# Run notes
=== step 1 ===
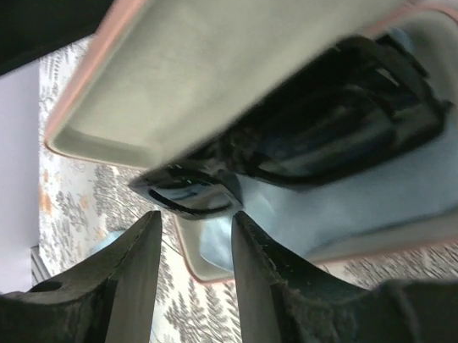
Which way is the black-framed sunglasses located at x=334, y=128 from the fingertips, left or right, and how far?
To line the gripper up with the black-framed sunglasses located at x=334, y=128, it needs to move 41 mm to the right.

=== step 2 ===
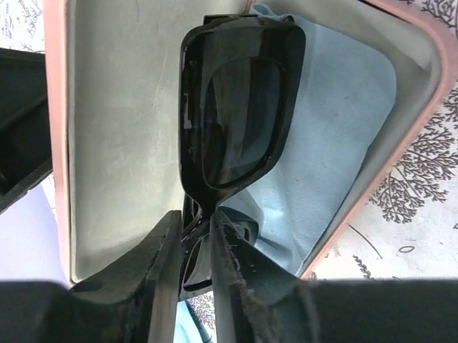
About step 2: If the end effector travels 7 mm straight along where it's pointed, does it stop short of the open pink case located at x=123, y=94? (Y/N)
Y

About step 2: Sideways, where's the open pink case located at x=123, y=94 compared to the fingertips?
The left-right offset of the open pink case located at x=123, y=94 with respect to the end effector is 24 mm to the left.

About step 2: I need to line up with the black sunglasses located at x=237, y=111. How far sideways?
The lateral offset of the black sunglasses located at x=237, y=111 from the gripper fingertips is 14 mm to the right.

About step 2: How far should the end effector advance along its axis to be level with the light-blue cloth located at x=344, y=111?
The forward offset of the light-blue cloth located at x=344, y=111 from the gripper's fingertips along the approach axis is 19 mm.

